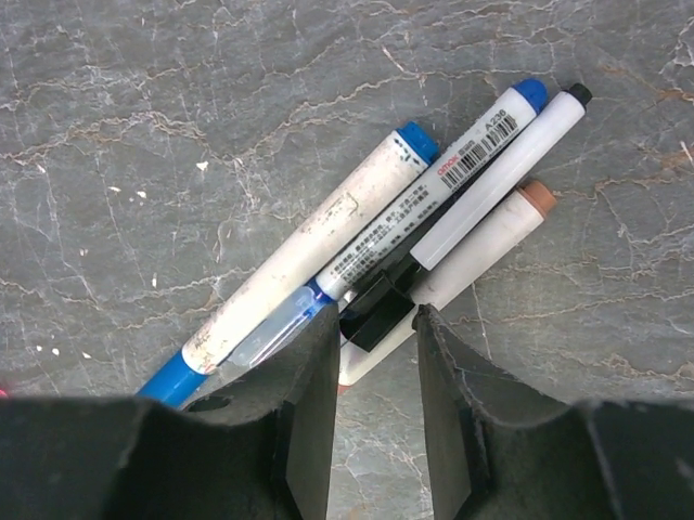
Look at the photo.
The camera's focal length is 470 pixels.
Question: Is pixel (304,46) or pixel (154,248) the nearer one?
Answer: pixel (304,46)

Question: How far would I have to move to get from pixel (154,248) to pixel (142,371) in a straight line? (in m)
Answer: 0.050

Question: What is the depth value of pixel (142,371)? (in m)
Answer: 0.190

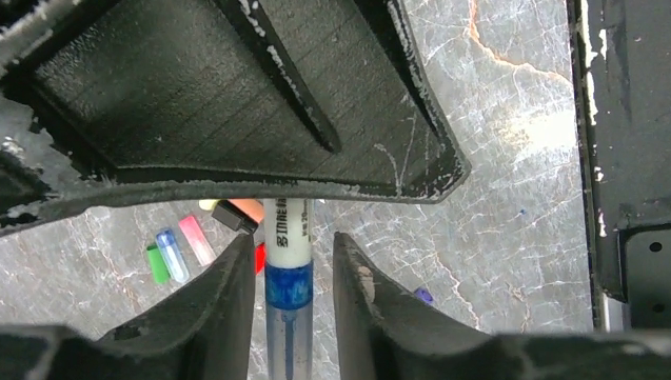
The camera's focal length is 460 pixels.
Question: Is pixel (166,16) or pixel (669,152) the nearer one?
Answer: pixel (166,16)

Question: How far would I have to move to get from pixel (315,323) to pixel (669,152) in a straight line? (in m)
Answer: 0.250

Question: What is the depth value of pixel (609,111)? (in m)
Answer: 0.266

